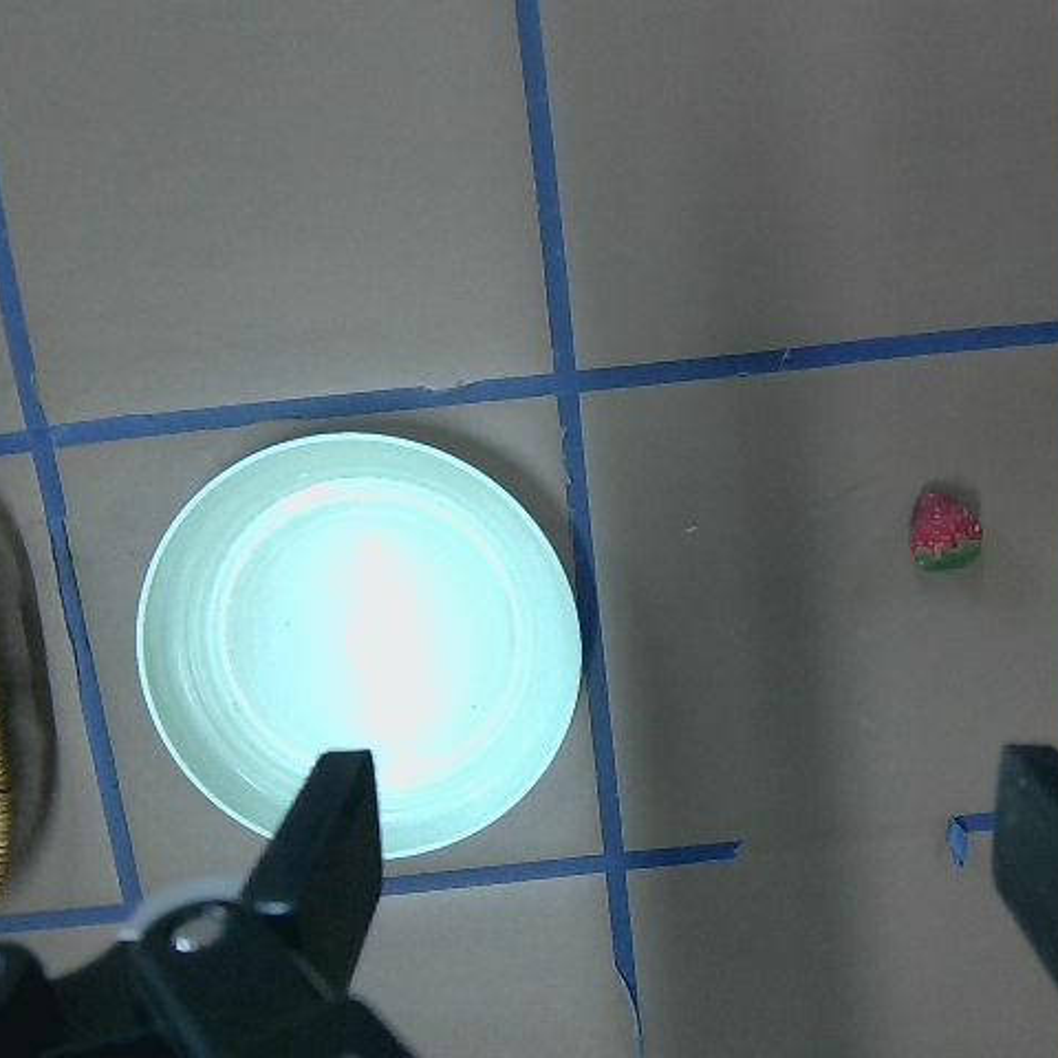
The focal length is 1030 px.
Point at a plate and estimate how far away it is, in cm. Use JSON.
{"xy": [351, 594], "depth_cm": 47.1}
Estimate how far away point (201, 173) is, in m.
0.440
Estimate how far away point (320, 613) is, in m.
0.473
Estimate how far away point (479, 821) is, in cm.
48.0
